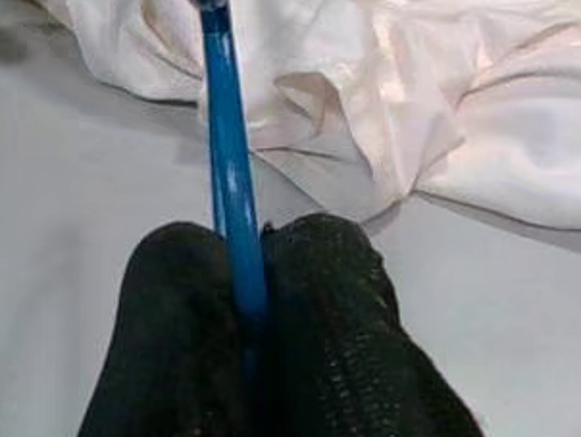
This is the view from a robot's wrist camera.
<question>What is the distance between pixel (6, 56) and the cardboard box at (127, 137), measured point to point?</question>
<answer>I don't see a cardboard box.</answer>
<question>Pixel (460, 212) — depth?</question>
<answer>roughly 12.6 inches</answer>
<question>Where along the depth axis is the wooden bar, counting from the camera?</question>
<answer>I can't see the wooden bar here.</answer>
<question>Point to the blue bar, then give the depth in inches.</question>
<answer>(212, 39), 3.4 inches</answer>
